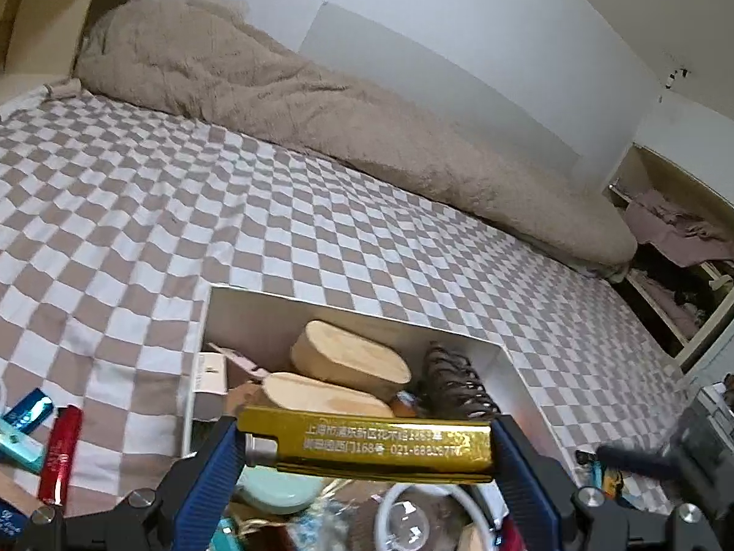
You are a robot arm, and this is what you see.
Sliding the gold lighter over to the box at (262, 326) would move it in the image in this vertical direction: up.
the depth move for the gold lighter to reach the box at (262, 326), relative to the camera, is farther
